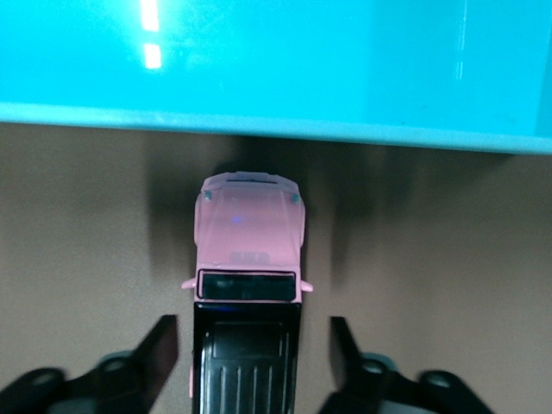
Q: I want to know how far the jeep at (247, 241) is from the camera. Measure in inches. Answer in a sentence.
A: The jeep at (247, 241) appears at a camera distance of 6.5 inches.
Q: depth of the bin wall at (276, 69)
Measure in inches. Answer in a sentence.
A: The picture puts the bin wall at (276, 69) at a depth of 7.3 inches.
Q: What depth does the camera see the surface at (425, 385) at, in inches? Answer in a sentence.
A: The surface at (425, 385) lies at roughly 4.3 inches from the camera.
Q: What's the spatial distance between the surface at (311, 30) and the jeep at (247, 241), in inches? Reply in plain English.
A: Straight-line distance, the surface at (311, 30) to the jeep at (247, 241): 4.8 inches.
